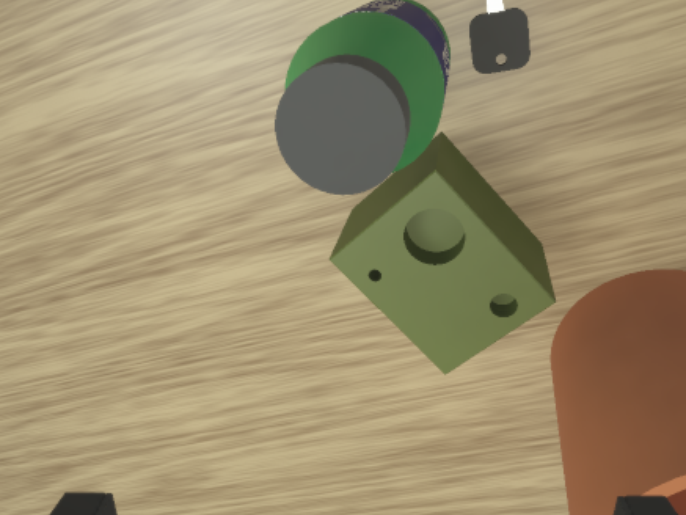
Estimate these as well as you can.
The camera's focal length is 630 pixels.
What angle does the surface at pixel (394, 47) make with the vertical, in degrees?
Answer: 22 degrees
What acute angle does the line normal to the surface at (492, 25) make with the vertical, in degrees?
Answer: 0 degrees
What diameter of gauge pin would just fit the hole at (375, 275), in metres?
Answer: 0.005m
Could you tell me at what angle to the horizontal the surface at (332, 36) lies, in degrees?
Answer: 68 degrees
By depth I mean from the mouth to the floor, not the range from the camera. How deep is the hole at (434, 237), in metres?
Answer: 0.011m
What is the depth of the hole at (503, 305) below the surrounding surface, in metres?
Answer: 0.009m
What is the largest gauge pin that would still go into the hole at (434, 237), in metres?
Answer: 0.021m
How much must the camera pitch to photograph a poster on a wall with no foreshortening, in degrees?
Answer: 62 degrees
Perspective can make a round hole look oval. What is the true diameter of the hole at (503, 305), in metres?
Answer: 0.010m
